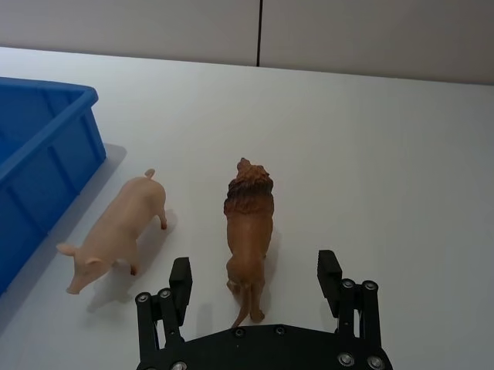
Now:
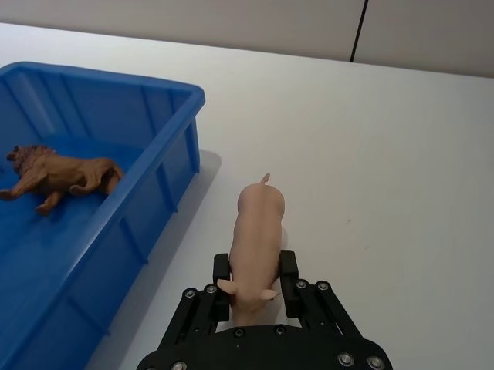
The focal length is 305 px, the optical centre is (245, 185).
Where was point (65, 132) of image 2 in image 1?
out of view
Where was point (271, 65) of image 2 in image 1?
[184, 72]
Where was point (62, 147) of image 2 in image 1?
out of view
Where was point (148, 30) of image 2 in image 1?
[71, 44]
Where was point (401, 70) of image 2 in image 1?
[297, 71]
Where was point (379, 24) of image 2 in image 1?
[273, 33]
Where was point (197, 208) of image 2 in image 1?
[99, 191]
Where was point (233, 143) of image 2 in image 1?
[139, 138]
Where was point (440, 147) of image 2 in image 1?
[316, 130]
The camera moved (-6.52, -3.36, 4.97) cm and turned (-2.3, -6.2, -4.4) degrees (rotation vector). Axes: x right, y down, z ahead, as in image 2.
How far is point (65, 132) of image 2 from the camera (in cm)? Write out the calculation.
Match in image 1: out of view, so can't triangulate
Depth ≈ 29.7 cm
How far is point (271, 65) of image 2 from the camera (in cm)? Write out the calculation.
Match in image 1: (184, 72)
Lens distortion: small
Corrected for the turn = (184, 72) rotated by (2.3, 6.2, 4.4) degrees = (226, 56)
Parallax in x = 226 - 271 = -45 px
Pixels from centre = 226 - 245 = -19 px
Depth = (focal length * move right - pixels from centre * move ahead) / parallax = (305 * (-6.52) - (-19) * 4.97) / (-45) = (-1988.6 - (-94.43)) / (-45) = -1894.17 / (-45) = 42.1 cm
